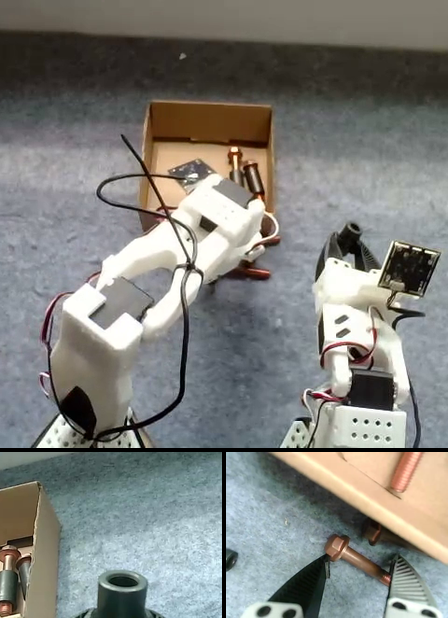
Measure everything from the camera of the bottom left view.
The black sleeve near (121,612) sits 10.3 centimeters from the camera.
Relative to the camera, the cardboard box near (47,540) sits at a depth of 26.4 centimeters.
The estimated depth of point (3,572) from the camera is 26.1 centimeters.
